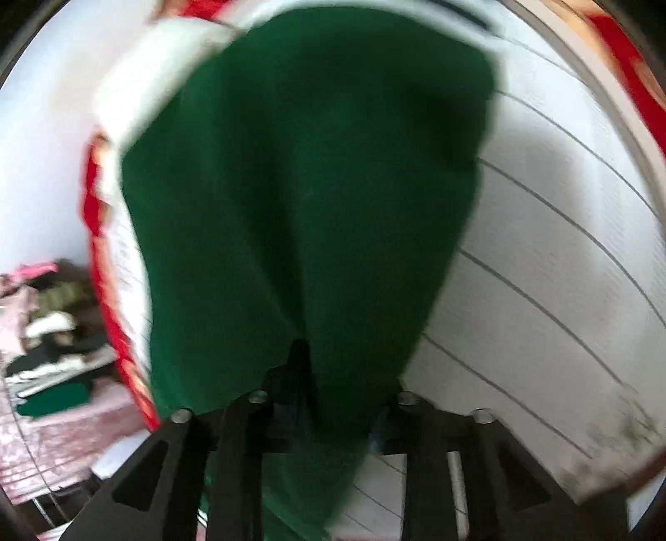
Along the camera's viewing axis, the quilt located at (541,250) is 8.8 cm out.
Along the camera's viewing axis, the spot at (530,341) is 9.6 cm out.
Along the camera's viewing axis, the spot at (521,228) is 9.2 cm out.
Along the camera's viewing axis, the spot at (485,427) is 5.2 cm out.
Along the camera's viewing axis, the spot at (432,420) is 5.8 cm out.
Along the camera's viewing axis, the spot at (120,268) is 37.9 cm out.
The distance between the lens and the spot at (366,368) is 8.1 cm.
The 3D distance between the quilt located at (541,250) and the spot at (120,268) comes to 59.1 cm.
